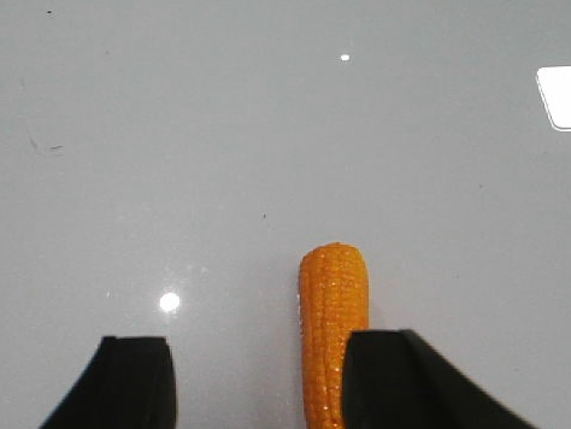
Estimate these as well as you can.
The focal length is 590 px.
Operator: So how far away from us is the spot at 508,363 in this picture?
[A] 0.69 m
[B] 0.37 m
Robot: B
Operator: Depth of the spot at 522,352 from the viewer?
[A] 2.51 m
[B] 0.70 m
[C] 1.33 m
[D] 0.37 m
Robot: D
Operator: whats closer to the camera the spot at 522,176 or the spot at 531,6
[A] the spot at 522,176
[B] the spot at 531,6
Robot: A
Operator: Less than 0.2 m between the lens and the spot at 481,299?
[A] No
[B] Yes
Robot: A
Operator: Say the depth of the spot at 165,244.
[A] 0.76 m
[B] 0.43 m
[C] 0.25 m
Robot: B
